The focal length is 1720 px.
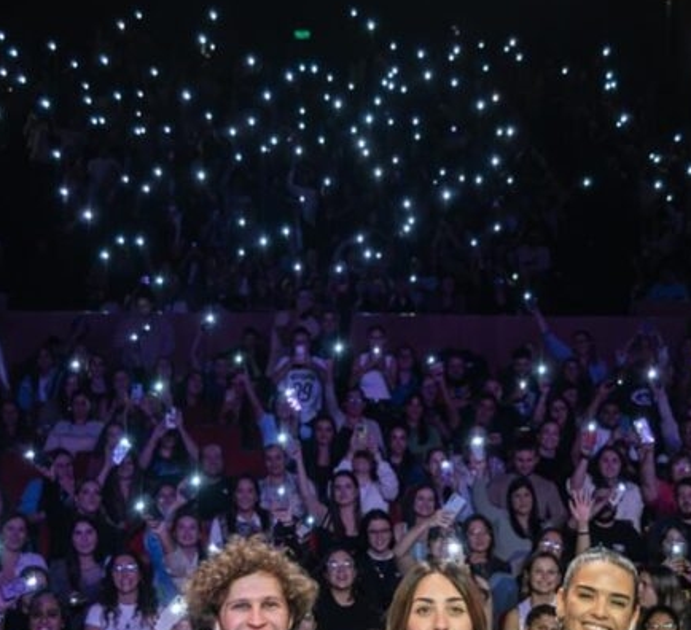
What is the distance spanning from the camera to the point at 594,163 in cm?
1509

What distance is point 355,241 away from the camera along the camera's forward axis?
1291 centimetres

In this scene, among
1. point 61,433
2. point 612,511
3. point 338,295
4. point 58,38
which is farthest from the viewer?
point 58,38

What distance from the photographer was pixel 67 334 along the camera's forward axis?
11226mm

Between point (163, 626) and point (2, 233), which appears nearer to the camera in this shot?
point (163, 626)

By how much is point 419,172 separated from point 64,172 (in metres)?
2.86

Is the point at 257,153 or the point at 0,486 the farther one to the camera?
the point at 257,153

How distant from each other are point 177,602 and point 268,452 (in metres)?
2.09

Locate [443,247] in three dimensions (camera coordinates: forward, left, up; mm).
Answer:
(12838, -728, 500)

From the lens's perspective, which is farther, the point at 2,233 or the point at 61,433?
the point at 2,233

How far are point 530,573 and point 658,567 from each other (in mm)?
457

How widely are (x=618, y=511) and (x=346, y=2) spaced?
1407cm

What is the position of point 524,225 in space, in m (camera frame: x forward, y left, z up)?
(13.34, -1.38, 0.69)

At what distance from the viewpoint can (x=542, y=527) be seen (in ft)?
25.5

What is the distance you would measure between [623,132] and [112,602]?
1011cm

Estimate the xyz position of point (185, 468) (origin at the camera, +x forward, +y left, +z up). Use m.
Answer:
(8.40, 0.78, -0.75)

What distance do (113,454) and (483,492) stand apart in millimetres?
1806

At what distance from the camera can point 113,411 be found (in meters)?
9.29

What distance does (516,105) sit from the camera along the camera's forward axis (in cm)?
1633

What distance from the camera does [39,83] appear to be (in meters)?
15.5

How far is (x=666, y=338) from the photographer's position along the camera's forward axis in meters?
11.1

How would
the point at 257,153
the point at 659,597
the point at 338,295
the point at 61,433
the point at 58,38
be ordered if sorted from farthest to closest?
the point at 58,38 → the point at 257,153 → the point at 338,295 → the point at 61,433 → the point at 659,597

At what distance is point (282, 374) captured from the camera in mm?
9998
